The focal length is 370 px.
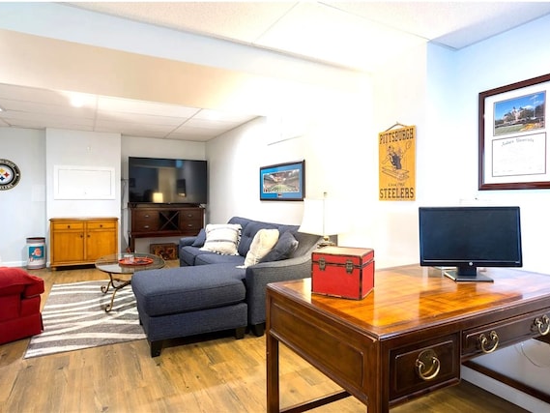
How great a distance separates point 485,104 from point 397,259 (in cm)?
118

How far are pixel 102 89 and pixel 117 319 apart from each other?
2.09m

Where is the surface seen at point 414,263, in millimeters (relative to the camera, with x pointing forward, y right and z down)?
(2549, 956, 392)

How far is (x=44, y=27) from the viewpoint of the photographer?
1997mm

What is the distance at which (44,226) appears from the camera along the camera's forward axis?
5.92 metres

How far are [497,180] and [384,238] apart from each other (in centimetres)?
84

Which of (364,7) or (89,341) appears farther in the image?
(89,341)

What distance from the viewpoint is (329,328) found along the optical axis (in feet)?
4.67

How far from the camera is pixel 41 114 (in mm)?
4784

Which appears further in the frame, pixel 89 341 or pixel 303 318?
pixel 89 341

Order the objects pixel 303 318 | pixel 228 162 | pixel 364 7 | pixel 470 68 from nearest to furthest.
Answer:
1. pixel 303 318
2. pixel 364 7
3. pixel 470 68
4. pixel 228 162

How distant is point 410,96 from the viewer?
259 centimetres

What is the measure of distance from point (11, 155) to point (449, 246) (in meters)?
6.37

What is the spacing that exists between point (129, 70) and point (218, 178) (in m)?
3.99

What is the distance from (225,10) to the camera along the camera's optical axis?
2.05 meters

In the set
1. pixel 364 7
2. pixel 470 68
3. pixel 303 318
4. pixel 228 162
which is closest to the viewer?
pixel 303 318

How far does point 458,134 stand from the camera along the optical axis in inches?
101

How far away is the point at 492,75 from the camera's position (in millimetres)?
2392

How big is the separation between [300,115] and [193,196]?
3.21m

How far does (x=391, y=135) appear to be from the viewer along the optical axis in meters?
2.73

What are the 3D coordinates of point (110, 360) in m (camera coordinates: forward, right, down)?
(2.65, -1.21, 1.13)

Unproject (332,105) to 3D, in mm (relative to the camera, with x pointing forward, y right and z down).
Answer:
(3464, 544, -948)

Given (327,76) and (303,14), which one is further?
(327,76)
